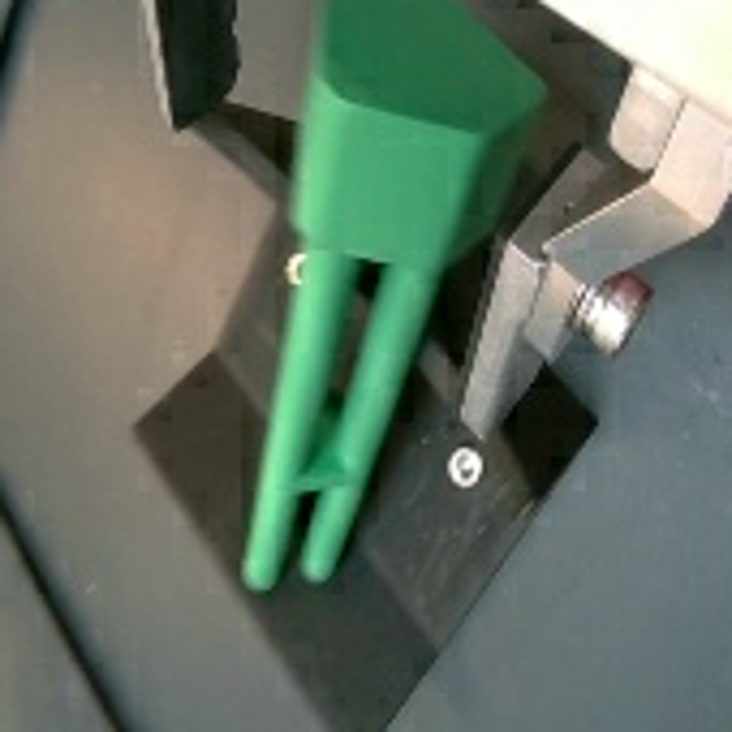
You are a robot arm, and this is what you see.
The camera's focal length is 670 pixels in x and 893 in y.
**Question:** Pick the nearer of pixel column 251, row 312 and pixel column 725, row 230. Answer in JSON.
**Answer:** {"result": "pixel column 725, row 230"}

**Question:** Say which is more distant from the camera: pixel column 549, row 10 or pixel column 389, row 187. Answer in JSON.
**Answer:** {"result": "pixel column 549, row 10"}

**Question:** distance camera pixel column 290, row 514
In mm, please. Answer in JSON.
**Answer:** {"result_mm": 197}

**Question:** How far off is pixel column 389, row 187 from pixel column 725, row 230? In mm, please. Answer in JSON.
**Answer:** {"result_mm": 116}

